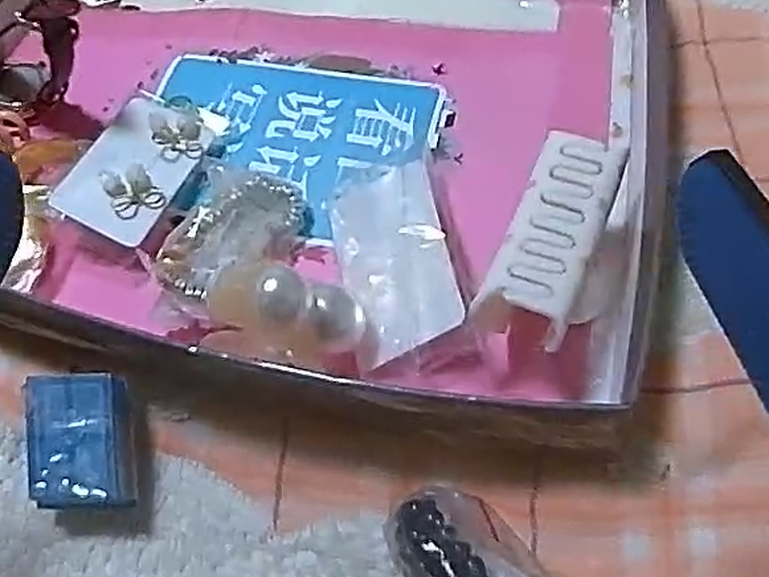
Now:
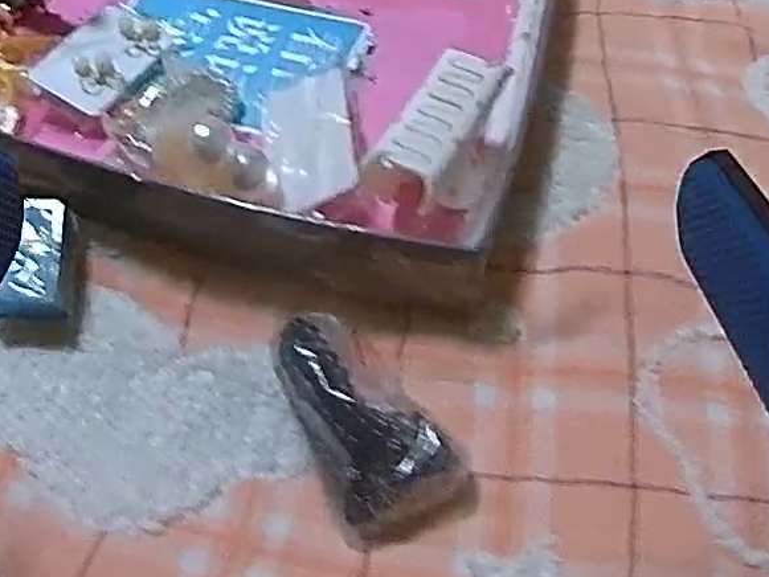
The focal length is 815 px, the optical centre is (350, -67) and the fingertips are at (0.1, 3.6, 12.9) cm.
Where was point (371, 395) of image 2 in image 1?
[508, 574]
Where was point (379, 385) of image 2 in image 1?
[515, 559]
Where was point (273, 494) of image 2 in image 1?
out of view
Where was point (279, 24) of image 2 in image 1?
[339, 98]
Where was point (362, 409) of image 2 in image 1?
out of view
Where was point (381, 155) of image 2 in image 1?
[495, 293]
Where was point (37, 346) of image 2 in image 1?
[106, 535]
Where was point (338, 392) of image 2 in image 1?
out of view
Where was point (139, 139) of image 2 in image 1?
[193, 287]
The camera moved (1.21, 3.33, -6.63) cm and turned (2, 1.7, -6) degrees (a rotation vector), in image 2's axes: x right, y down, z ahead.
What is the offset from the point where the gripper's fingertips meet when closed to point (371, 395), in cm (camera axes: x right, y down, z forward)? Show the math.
In image 1: (508, 574)
Lens distortion: too large to triangulate
Estimated depth: about 21.1 cm
Right of the camera: about 0.6 cm
Down from the camera: about 13.5 cm
From the fingertips = (right, down, depth) - fingertips = (0.6, 13.5, 21.1) - (0.1, 3.6, 12.9) = (0.5, 9.9, 8.2) cm
Between the fingers? no
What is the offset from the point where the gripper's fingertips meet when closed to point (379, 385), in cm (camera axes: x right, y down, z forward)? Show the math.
In image 1: (515, 559)
Lens distortion: too large to triangulate
Estimated depth: about 22.0 cm
Right of the camera: about 0.9 cm
Down from the camera: about 13.8 cm
From the fingertips = (right, down, depth) - fingertips = (0.9, 13.8, 22.0) - (0.1, 3.6, 12.9) = (0.8, 10.2, 9.1) cm
Between the fingers? no
